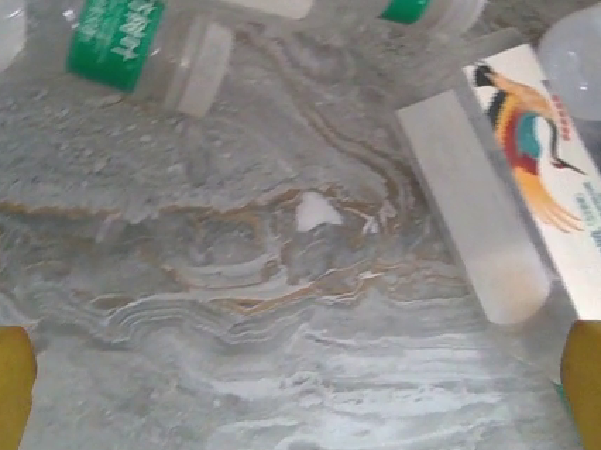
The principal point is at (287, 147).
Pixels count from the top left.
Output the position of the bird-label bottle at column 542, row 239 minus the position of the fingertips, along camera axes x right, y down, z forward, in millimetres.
(96, 0, 117)

